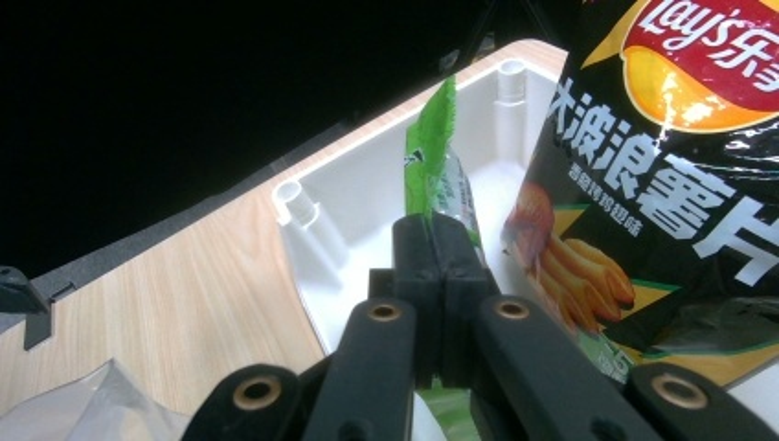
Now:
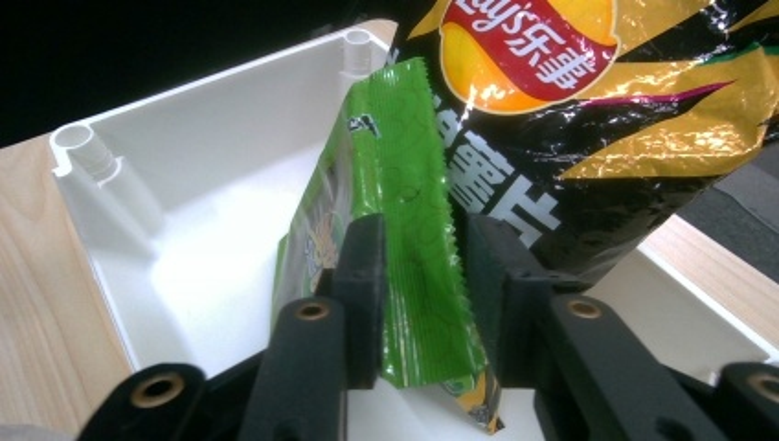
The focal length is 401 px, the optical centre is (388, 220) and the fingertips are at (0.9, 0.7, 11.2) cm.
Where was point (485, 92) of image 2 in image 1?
[687, 111]
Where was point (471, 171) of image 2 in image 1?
[676, 196]
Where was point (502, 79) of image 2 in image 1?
[707, 95]
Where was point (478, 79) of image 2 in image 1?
[676, 99]
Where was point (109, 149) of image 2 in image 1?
[309, 198]
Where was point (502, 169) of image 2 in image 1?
[718, 192]
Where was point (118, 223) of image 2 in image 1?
[319, 258]
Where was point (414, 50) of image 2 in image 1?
[590, 78]
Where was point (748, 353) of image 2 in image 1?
out of view
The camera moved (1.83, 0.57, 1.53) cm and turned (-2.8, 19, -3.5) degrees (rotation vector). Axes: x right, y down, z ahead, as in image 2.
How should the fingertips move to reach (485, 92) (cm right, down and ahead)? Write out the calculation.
Same point in image 1: (687, 111)
Lens distortion: small
Without the rotation = (687, 111) rotated by (2.8, -19, 3.5) degrees = (524, 121)
Disparity in x = 524 - 485 = 39 px
Pixels from centre = 524 - 388 = 136 px
Depth = (focal length × move right - pixels from centre × move ahead) / disparity = (401 × 1.83 - 136 × 1.53) / 39 = (733.83 - 208.08) / 39 = 525.75 / 39 = 13.5 cm
Right of the camera = (x - centre x) × depth / focal length = (485 - 388) × 13.5 / 401 = 3.3 cm
Down from the camera = (y - centre y) × depth / focal length = (92 - 220) × 13.5 / 401 = -4.3 cm
From the fingertips = (right, down, depth) - fingertips = (3.3, -4.3, 13.5) - (0.9, 0.7, 11.2) = (2.4, -5.0, 2.3) cm
Is that point where the fingertips would close? no
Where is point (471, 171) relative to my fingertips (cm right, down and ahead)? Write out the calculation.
Same point in image 1: (676, 196)
Lens distortion: small, but there's too little parallax to triangulate reliably
Depth ≈ 13.3 cm
Right of the camera = (x - centre x) × depth / focal length = (471 - 388) × 13.3 / 401 = 2.8 cm
Down from the camera = (y - centre y) × depth / focal length = (171 - 220) × 13.3 / 401 = -1.6 cm
From the fingertips = (right, down, depth) - fingertips = (2.8, -1.6, 13.3) - (0.9, 0.7, 11.2) = (1.9, -2.3, 2.1) cm
Is that point where the fingertips would close? no
